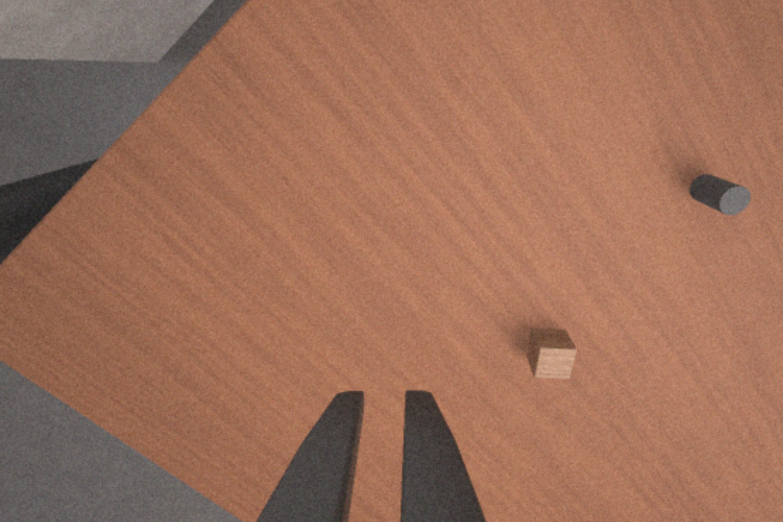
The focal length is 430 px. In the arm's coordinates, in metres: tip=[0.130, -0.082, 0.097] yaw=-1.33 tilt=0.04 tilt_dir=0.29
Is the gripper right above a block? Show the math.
Block: at (550, 353)
Spot straight below the gripper: (404, 206)
Offset right in the picture ≈ 0.104 m
Offset up in the picture ≈ -0.102 m
Picture right, in the arm's axes = (cos(yaw), sin(yaw)) = (cos(-1.33), sin(-1.33)) = (0.238, -0.971)
Picture up, in the arm's axes = (-sin(yaw), cos(yaw)) = (0.971, 0.238)
Move = offset right × picture right + offset up × picture up = 0.104 × (0.238, -0.971) + (-0.102) × (0.971, 0.238) = (-0.074, -0.125) m
Goal = tip + move = (0.130, -0.082) + (-0.074, -0.125) = (0.056, -0.207) m
Length of the move = √((-0.074)² + (-0.125)²) = 0.145 m
Lined up (within 0.02 m)? 0.145 ≥ 0.02, so no
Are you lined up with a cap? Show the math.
Cap: at (720, 193)
Spot straight below the gripper: (404, 206)
Offset right in the picture ≈ 0.191 m
Offset up in the picture ≈ 0.015 m
Picture right, in the arm's axes = (cos(yaw), sin(yaw)) = (cos(-1.33), sin(-1.33)) = (0.238, -0.971)
Picture up, in the arm's axes = (-sin(yaw), cos(yaw)) = (0.971, 0.238)
Move = offset right × picture right + offset up × picture up = 0.191 × (0.238, -0.971) + 0.015 × (0.971, 0.238) = (0.060, -0.182) m
Goal = tip + move = (0.130, -0.082) + (0.060, -0.182) = (0.190, -0.264) m
Length of the move = √(0.060² + (-0.182)²) = 0.192 m
Lined up (within 0.02 m)? 0.192 ≥ 0.02, so no
